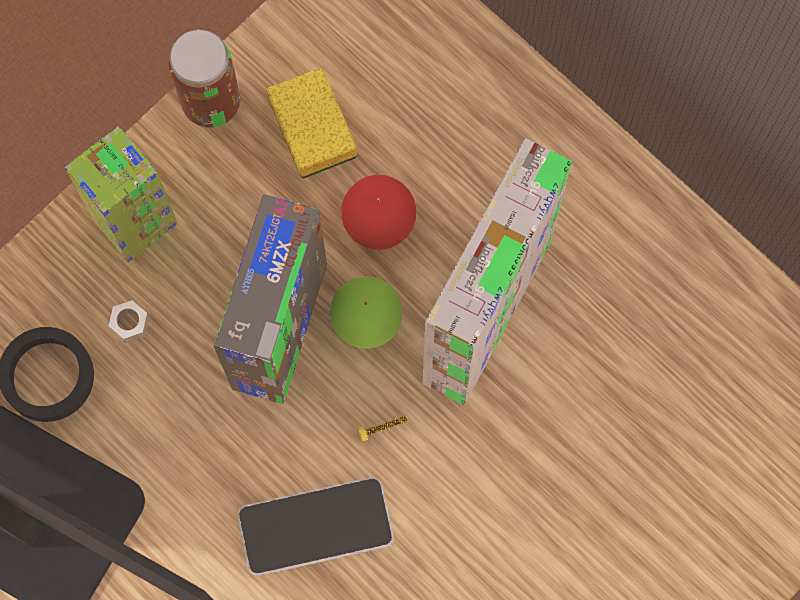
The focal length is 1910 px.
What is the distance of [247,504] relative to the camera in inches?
81.78

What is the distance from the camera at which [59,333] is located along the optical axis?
210.1 cm

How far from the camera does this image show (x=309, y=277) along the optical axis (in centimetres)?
201.9

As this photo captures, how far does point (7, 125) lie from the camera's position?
2.944 meters

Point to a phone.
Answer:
[315,526]

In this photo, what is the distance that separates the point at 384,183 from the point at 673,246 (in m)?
0.335

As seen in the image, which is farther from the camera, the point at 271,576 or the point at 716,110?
the point at 716,110

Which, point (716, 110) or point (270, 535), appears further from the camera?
point (716, 110)

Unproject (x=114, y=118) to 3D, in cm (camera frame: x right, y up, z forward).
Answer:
(-43.9, 27.9, 294.6)

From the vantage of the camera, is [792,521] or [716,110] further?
[716,110]

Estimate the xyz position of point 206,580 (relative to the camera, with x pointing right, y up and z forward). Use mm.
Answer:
(-208, -301, 2057)

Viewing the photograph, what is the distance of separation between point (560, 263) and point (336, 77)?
337 mm

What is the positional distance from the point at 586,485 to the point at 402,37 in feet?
1.834

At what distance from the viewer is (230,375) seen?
6.657 ft

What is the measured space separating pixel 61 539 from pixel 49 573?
0.125 ft

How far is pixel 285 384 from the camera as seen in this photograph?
207.1 cm

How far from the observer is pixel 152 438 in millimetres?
2096

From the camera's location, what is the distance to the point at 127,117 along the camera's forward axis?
294.7 cm
